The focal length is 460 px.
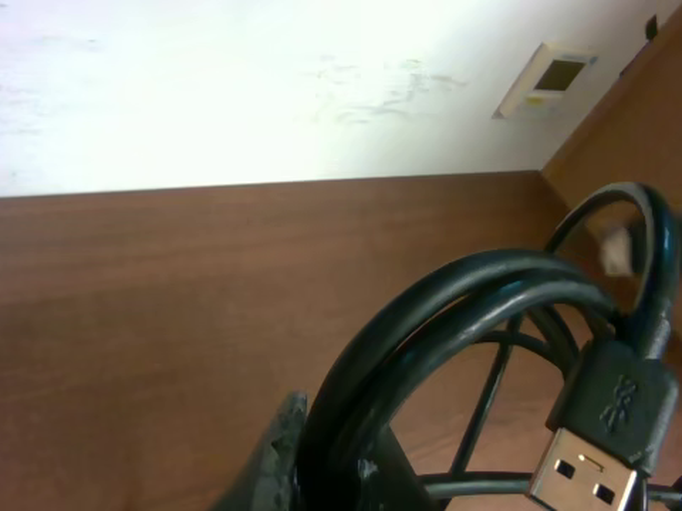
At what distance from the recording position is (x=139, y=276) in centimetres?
52.3

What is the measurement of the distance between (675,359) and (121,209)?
2.793ft

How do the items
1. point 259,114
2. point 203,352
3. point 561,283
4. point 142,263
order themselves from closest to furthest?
point 561,283 < point 203,352 < point 142,263 < point 259,114

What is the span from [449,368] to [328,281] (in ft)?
0.617

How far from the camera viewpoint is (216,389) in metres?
0.472

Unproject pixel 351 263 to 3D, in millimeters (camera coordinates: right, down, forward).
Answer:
(15, 11, 637)

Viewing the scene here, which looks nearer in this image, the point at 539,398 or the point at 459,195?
the point at 539,398

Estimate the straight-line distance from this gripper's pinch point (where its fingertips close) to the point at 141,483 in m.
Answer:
0.388

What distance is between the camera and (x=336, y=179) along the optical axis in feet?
2.416

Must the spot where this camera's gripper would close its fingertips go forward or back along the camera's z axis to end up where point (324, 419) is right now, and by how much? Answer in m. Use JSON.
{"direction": "back", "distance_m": 0.017}

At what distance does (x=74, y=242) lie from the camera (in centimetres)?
52.4

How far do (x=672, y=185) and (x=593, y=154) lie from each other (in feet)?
0.496

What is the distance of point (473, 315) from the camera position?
3.34 inches

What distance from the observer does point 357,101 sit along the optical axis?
62.3 cm

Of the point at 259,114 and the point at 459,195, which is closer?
the point at 259,114

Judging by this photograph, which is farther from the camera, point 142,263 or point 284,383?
point 142,263

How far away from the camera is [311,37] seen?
52.1 cm

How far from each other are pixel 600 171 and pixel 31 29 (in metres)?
0.889

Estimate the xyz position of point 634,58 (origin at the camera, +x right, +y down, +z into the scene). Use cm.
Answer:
(50.0, -33.5, 78.0)

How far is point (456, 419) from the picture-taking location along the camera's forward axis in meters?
0.537

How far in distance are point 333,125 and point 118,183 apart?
0.954 feet

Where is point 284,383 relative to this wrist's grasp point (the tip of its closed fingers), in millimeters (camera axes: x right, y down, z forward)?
(-59, 105, 404)

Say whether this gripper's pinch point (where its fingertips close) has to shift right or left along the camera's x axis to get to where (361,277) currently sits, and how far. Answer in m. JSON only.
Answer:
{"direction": "right", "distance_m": 0.029}

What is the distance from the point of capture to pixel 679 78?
73.7 cm

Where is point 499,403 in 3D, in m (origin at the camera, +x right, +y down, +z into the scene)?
(0.196, 0.183, 0.568)

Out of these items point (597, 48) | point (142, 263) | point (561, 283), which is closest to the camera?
point (561, 283)

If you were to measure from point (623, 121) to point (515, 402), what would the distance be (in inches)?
22.28
